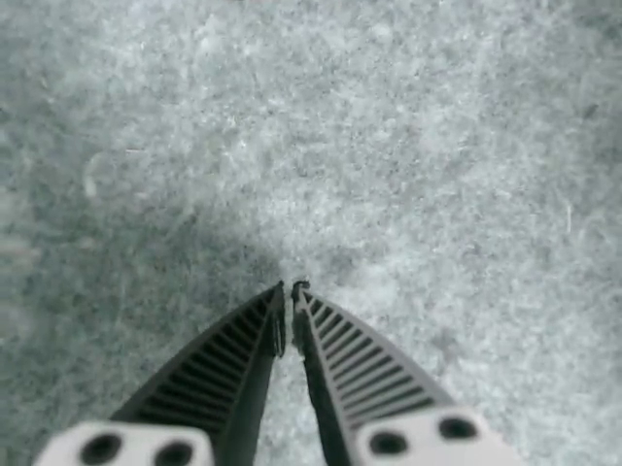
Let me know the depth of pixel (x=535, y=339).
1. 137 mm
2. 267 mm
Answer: 1.
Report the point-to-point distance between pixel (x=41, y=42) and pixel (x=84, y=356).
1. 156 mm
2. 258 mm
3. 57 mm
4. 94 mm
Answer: 4.
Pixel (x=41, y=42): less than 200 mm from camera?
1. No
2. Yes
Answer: 2.
